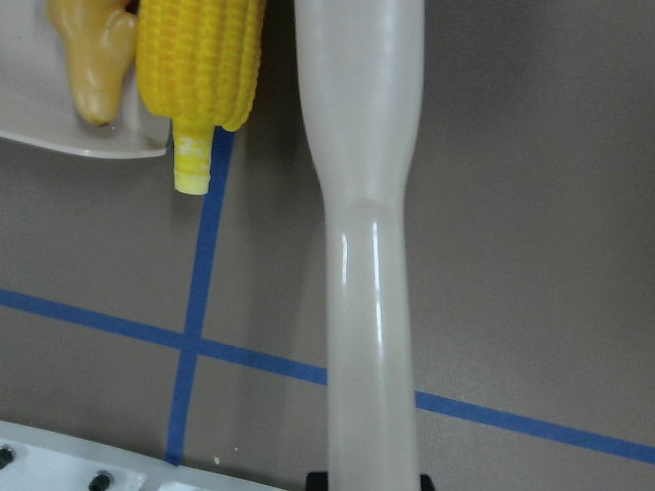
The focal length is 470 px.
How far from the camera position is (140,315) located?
0.856 feet

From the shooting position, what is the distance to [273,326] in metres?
0.256

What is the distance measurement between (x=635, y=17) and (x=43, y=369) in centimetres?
35.2

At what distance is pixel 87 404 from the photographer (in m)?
0.279

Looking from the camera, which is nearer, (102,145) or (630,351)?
(102,145)

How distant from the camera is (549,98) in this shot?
214 mm

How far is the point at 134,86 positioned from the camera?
0.223m

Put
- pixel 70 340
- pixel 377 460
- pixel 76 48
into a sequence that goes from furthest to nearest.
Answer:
pixel 70 340 → pixel 76 48 → pixel 377 460

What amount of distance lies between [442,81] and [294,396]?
0.182m

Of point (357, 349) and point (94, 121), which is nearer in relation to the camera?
point (357, 349)

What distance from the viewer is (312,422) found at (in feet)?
0.881

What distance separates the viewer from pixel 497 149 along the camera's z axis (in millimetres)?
222

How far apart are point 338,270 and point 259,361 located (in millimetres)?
144

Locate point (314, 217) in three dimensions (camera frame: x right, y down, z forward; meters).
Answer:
(-0.007, -0.013, 0.238)

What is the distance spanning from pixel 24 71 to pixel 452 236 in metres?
0.226

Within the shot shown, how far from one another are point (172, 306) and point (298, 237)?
8.1 cm

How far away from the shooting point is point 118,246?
25.2 centimetres

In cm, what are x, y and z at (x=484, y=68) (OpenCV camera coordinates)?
(7.0, -7.9, 21.3)

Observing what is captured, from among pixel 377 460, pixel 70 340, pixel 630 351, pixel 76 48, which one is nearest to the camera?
pixel 377 460

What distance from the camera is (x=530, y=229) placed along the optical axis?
0.755 ft

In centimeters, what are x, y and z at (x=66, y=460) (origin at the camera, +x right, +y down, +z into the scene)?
(-15.0, 12.4, 26.9)

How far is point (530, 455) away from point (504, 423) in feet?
0.083

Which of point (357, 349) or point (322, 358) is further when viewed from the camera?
point (322, 358)
